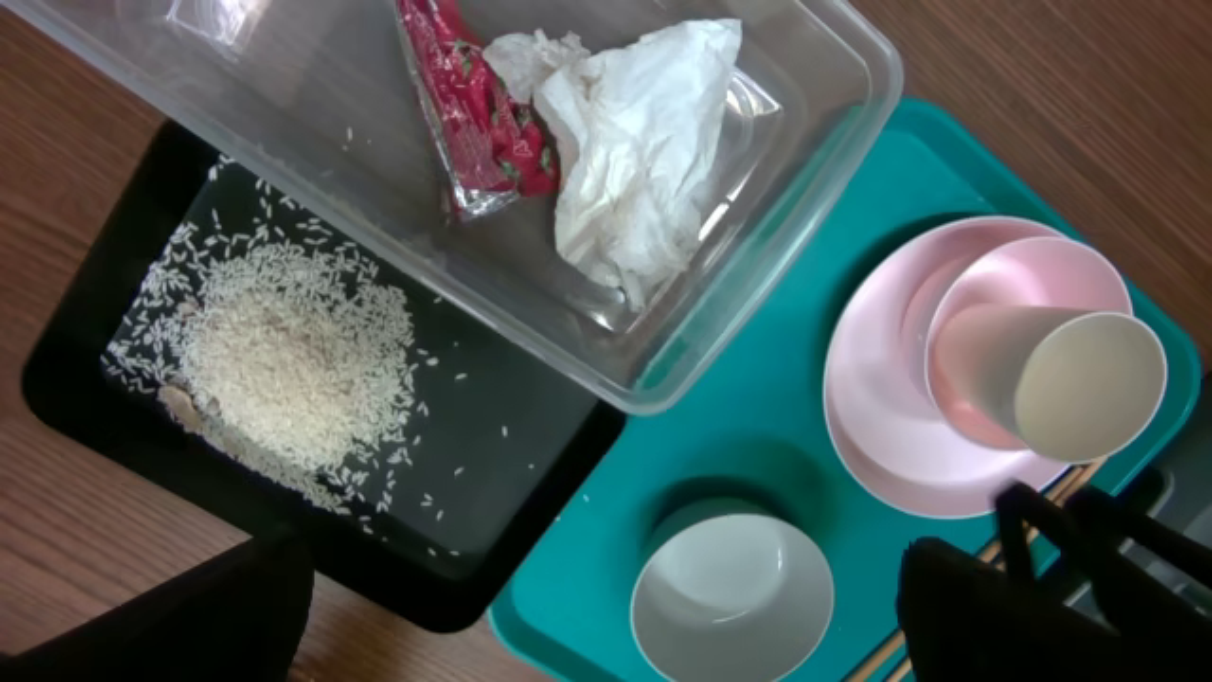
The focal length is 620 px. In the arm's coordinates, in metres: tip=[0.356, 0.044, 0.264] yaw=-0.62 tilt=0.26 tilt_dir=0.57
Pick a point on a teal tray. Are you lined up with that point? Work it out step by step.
Teal tray: pixel (739, 436)
Spot straight below the gripper: (561, 303)
Gap right in the picture ≈ 0.111 m
Gap up in the picture ≈ -0.083 m
Picture right, in the arm's axes = (cos(yaw), sin(yaw)) = (cos(-0.62), sin(-0.62)) = (0.814, -0.581)
Picture up, in the arm's axes = (-sin(yaw), cos(yaw)) = (0.581, 0.814)
Move = gap right × picture right + gap up × picture up = 0.111 × (0.814, -0.581) + (-0.083) × (0.581, 0.814) = (0.042, -0.132) m
New position = tip + move = (0.356, 0.044) + (0.042, -0.132) = (0.398, -0.088) m
Distance to move = √(0.042² + (-0.132)²) = 0.139 m
Lined up (within 0.02 m)? 0.139 ≥ 0.02, so no
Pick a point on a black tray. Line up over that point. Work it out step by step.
Black tray: pixel (440, 593)
Spot straight below the gripper: (561, 303)
Gap right in the picture ≈ -0.076 m
Gap up in the picture ≈ -0.182 m
Picture right, in the arm's axes = (cos(yaw), sin(yaw)) = (cos(-0.62), sin(-0.62)) = (0.814, -0.581)
Picture up, in the arm's axes = (-sin(yaw), cos(yaw)) = (0.581, 0.814)
Move = gap right × picture right + gap up × picture up = -0.076 × (0.814, -0.581) + (-0.182) × (0.581, 0.814) = (-0.168, -0.104) m
New position = tip + move = (0.356, 0.044) + (-0.168, -0.104) = (0.188, -0.060) m
Distance to move = √((-0.168)² + (-0.104)²) = 0.198 m
Lined up before the move (within 0.02 m)? 0.198 ≥ 0.02, so no
